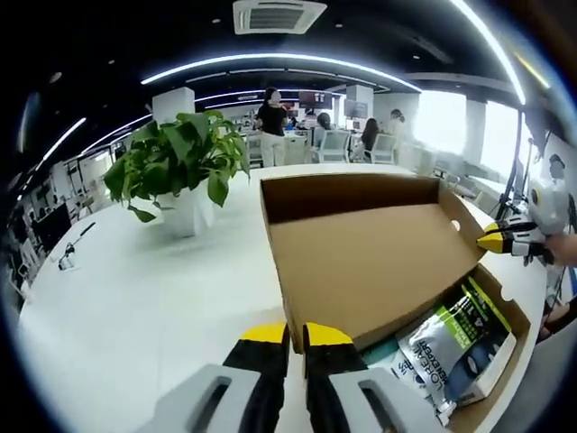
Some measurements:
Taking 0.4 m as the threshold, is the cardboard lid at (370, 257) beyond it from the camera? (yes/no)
no
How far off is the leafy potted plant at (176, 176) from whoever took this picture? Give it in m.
around 0.293 m
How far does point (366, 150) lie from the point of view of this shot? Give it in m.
around 2.712 m
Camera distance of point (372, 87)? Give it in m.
around 4.151 m
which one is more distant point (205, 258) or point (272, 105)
point (272, 105)
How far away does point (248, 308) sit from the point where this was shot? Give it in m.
around 0.261 m
